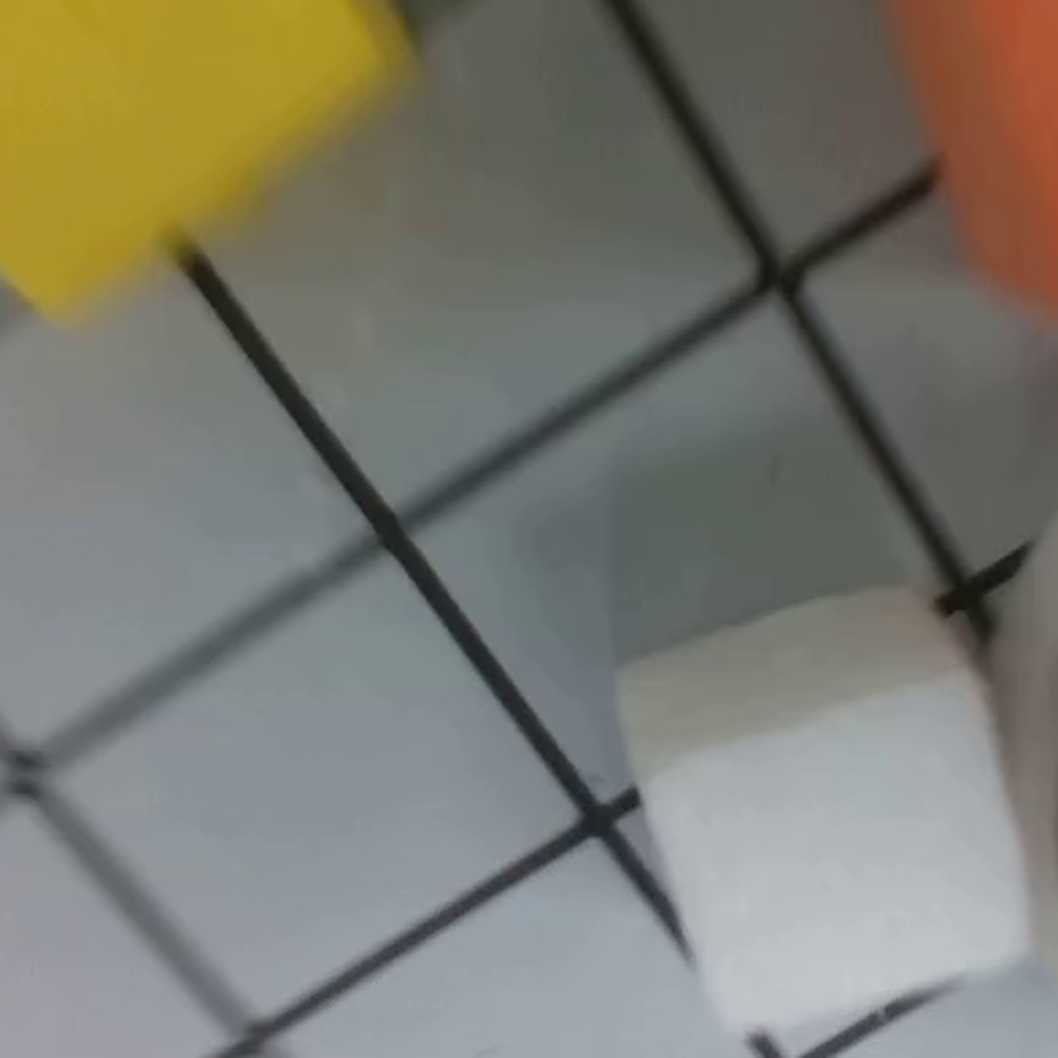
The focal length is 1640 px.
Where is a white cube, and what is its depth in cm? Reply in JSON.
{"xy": [816, 748], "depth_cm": 15.5}
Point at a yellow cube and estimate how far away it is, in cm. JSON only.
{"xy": [90, 33], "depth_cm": 12.3}
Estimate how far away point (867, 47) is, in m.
0.163
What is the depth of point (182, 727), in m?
0.180
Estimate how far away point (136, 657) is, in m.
0.178
